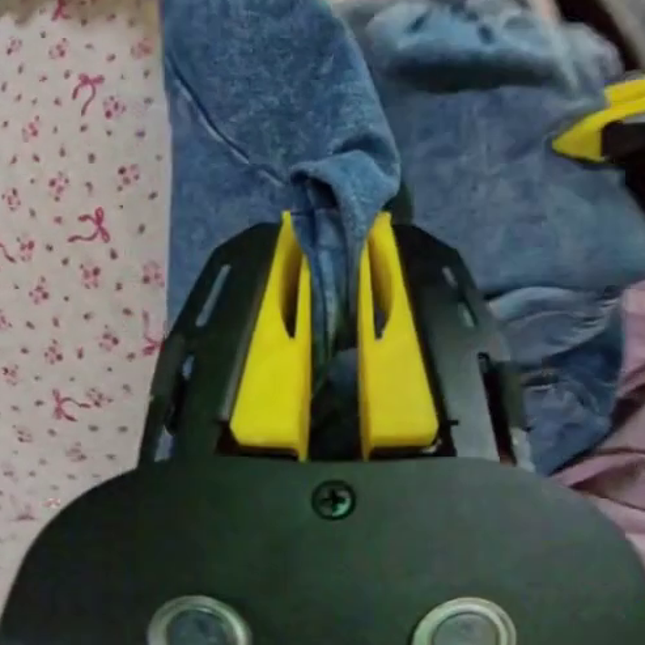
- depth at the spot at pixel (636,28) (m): 0.256
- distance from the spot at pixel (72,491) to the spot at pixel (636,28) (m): 0.792
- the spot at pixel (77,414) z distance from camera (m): 0.252
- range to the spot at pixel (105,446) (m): 0.262
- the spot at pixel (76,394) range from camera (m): 0.249
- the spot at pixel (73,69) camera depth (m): 0.203
